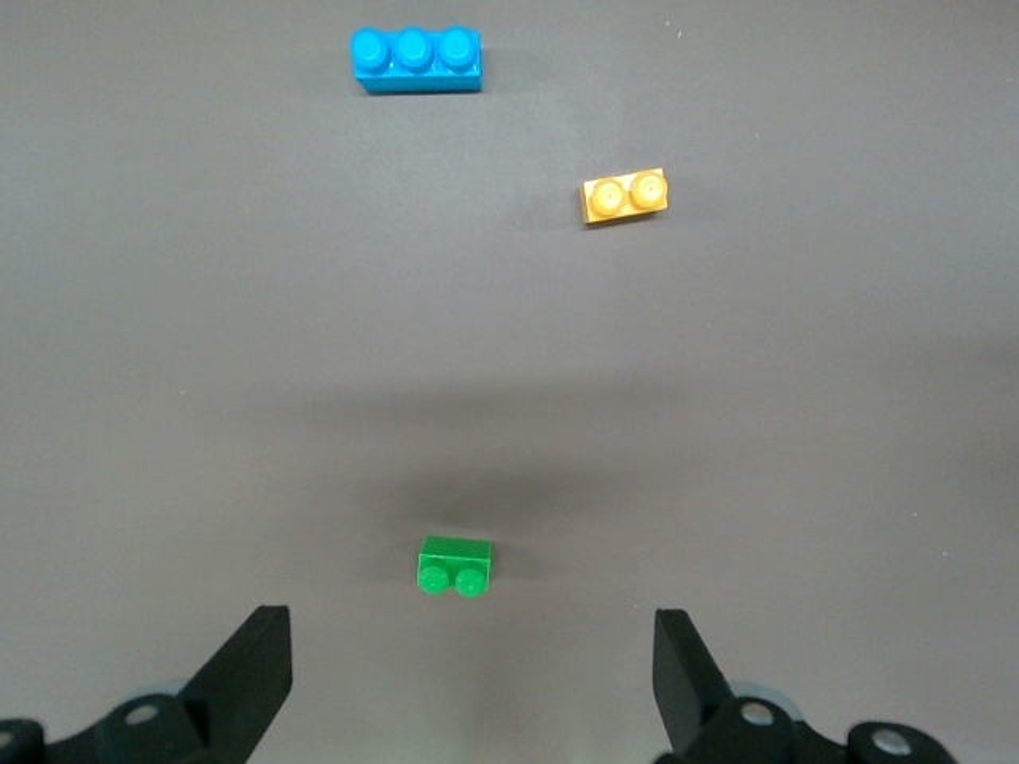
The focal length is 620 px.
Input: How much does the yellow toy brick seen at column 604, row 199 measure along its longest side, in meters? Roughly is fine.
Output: About 0.07 metres, I think.
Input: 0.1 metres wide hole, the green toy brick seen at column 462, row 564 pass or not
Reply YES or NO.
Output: YES.
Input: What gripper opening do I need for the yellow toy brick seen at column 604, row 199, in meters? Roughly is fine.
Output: About 0.03 metres.
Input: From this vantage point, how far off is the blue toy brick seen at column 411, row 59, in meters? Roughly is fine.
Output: 0.45 metres from the camera.
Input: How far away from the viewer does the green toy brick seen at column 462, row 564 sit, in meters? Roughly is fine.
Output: About 0.54 metres.
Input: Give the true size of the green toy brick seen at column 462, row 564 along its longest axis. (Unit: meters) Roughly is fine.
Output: My estimate is 0.06 metres.
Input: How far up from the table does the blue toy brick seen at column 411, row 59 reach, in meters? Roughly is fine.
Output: It stands 0.04 metres high.
